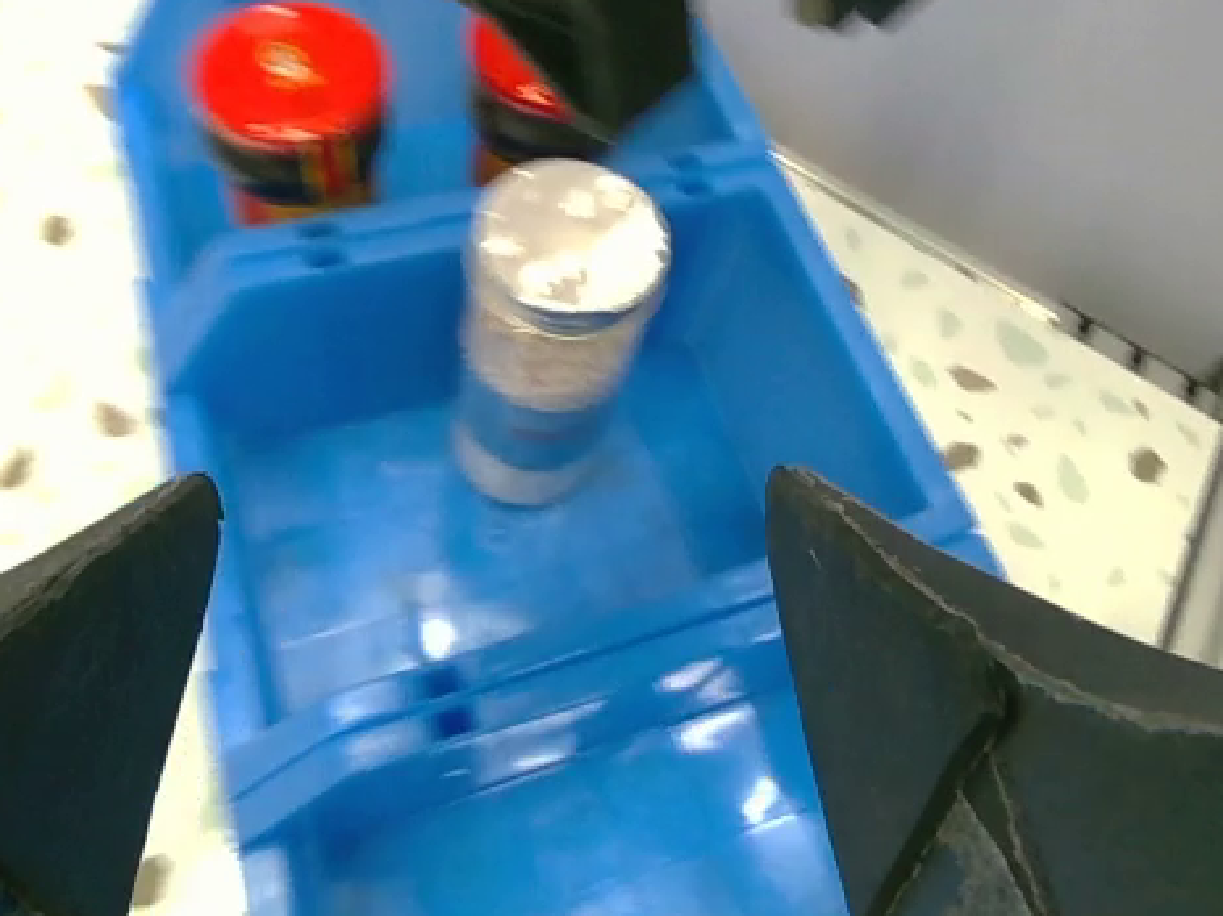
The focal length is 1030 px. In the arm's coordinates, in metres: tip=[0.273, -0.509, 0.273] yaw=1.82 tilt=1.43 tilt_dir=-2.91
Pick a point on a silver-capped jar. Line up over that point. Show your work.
Silver-capped jar: pixel (566, 261)
Where the gripper would land: (456, 720)
Gap right in the image ≈ 0.026 m
Gap up in the image ≈ 0.118 m
Image right, in the arm's axes = (cos(yaw), sin(yaw)) = (cos(1.82), sin(1.82)) = (-0.247, 0.969)
Image up, in the arm's axes = (-sin(yaw), cos(yaw)) = (-0.969, -0.247)
Move = gap right × image right + gap up × image up = 0.026 × (-0.247, 0.969) + 0.118 × (-0.969, -0.247) = (-0.121, -0.004) m
New position = tip + move = (0.273, -0.509) + (-0.121, -0.004) = (0.152, -0.513) m
Distance to move = √((-0.121)² + (-0.004)²) = 0.121 m
Lined up before the move (within 0.02 m)? 0.121 ≥ 0.02, so no
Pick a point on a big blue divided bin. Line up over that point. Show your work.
Big blue divided bin: pixel (403, 627)
Where the gripper would land: (456, 720)
Gap right in the image ≈ -0.018 m
Gap up in the image ≈ 0.056 m
Image right, in the arm's axes = (cos(yaw), sin(yaw)) = (cos(1.82), sin(1.82)) = (-0.247, 0.969)
Image up, in the arm's axes = (-sin(yaw), cos(yaw)) = (-0.969, -0.247)
Move = gap right × image right + gap up × image up = -0.018 × (-0.247, 0.969) + 0.056 × (-0.969, -0.247) = (-0.050, -0.031) m
New position = tip + move = (0.273, -0.509) + (-0.050, -0.031) = (0.223, -0.540) m
Distance to move = √((-0.050)² + (-0.031)²) = 0.059 m
Lined up before the move (within 0.02 m)? 0.059 ≥ 0.02, so no
